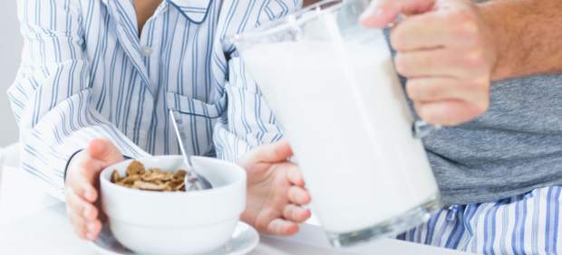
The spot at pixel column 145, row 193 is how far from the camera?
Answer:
It's 123 centimeters away.
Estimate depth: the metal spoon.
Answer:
It's about 130 centimeters away.
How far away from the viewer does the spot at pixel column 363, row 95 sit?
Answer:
Looks like 113 centimeters.
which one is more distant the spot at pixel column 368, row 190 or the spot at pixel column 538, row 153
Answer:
That's the spot at pixel column 538, row 153.
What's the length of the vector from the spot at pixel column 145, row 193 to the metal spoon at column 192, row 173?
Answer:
Estimated: 8 centimeters.
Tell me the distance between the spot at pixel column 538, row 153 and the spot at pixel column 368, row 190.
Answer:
Roughly 55 centimeters.
